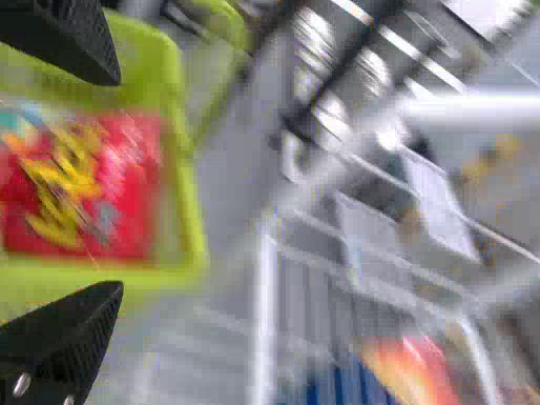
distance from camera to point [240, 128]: 2.11 metres
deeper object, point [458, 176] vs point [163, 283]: point [458, 176]
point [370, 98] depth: 3.30 metres
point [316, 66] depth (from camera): 3.14 metres
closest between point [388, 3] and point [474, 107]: point [474, 107]
